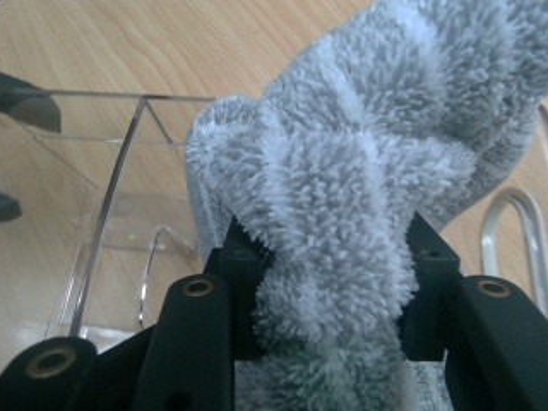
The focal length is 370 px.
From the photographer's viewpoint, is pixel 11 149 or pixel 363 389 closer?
pixel 363 389

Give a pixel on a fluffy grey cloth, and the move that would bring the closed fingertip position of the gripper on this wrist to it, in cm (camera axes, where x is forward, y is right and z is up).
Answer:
(387, 129), offset (-3.4, 1.1, 2.2)

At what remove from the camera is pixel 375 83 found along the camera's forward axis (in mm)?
75

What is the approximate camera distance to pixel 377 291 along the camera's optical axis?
7.1 cm

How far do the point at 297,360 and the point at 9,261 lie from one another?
27.9 centimetres

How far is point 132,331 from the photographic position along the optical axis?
25.3cm

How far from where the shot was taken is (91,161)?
0.299m

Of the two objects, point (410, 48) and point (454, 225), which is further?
point (454, 225)

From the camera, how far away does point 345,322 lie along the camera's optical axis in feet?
0.235

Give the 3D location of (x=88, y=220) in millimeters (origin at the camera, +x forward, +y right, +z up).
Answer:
(282, -138, -11)

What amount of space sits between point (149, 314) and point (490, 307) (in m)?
0.235

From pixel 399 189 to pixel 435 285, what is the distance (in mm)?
21

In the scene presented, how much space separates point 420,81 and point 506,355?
52 mm

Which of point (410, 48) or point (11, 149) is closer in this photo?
point (410, 48)

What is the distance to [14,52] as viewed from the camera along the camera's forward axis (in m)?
0.343

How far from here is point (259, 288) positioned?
0.250 ft

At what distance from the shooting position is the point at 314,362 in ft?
0.244

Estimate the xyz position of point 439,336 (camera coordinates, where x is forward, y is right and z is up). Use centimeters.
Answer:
(7.6, 3.4, -2.7)
